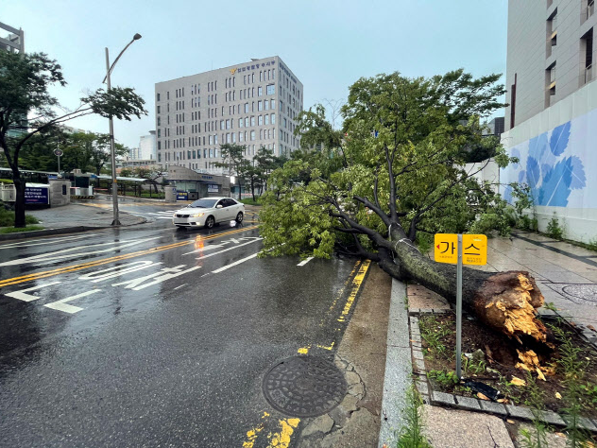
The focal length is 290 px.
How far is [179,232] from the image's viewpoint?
1429cm

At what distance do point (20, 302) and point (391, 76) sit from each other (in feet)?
58.6

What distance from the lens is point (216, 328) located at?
416cm

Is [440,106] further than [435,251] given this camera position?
Yes

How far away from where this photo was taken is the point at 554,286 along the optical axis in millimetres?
5355

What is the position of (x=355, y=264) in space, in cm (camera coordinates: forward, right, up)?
(824, 162, -113)

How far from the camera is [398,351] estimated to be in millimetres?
3422

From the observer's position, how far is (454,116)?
17.1 meters

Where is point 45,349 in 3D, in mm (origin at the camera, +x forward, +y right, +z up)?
(3588, -3052, -1510)

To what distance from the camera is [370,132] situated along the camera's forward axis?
1126cm

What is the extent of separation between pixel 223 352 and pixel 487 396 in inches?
108

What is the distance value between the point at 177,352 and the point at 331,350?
1851 millimetres

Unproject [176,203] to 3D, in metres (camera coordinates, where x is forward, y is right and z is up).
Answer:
(35.31, -14.64, 2.47)

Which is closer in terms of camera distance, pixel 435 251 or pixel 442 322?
pixel 435 251

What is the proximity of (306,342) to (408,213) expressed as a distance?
17.3 ft

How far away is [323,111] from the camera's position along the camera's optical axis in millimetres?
11660

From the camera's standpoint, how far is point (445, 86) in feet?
54.7

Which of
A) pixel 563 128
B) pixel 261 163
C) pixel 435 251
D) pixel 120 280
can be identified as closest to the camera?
pixel 435 251

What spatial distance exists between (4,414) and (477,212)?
9833 millimetres

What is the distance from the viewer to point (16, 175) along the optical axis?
1339cm

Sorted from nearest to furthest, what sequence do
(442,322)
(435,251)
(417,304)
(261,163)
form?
1. (435,251)
2. (442,322)
3. (417,304)
4. (261,163)

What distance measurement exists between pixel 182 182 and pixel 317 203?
132 feet

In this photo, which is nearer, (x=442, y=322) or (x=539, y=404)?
(x=539, y=404)
